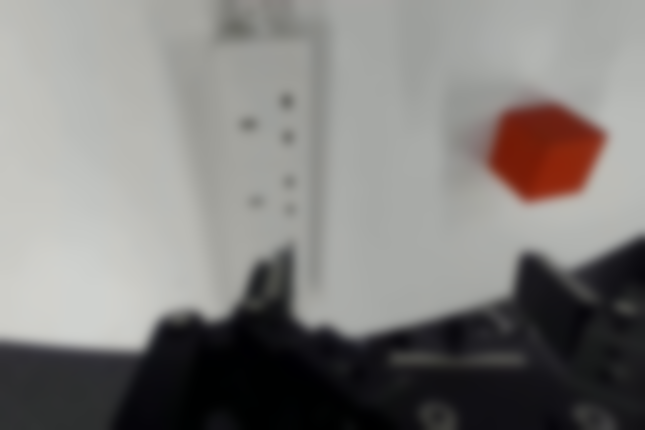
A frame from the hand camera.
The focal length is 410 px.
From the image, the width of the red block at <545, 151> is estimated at 7.6cm.
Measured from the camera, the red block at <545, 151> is 27.2cm away.
